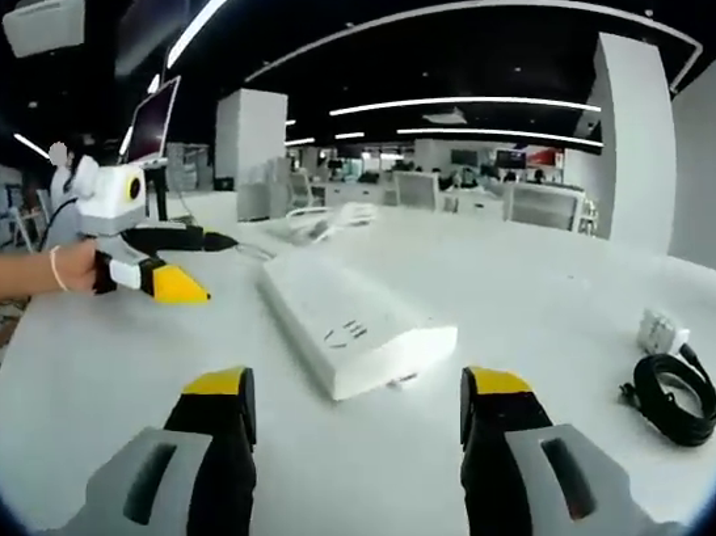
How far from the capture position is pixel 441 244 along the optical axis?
1.629 ft

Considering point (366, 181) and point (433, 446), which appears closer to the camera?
point (433, 446)

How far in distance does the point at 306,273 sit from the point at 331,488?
0.190 meters

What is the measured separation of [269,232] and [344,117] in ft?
17.355

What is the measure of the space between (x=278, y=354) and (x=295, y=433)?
72 mm

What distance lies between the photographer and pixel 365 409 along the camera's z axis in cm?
13.9

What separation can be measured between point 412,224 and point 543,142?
5874 millimetres

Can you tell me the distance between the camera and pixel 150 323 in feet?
0.652

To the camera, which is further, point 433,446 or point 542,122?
point 542,122

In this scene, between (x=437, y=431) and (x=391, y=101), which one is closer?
(x=437, y=431)

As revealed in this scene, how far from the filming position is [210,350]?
17.9cm

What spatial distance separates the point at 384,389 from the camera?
0.155 m

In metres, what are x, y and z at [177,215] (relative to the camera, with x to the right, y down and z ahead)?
(-1.281, -0.354, 1.643)

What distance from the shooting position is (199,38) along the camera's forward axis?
84.40 inches

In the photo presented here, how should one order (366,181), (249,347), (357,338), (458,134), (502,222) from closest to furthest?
(357,338) < (249,347) < (502,222) < (366,181) < (458,134)

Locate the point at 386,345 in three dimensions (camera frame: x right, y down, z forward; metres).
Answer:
(0.016, 0.043, 0.149)

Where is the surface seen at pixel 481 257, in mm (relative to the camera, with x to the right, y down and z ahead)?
(204, -15, 424)

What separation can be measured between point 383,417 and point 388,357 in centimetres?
3.5

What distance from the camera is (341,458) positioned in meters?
0.107

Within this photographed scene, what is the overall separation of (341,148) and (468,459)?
5.597 m

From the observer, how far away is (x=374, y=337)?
15.7 centimetres

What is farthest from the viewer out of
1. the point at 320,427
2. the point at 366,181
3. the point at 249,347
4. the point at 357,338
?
the point at 366,181

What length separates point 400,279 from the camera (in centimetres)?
32.8
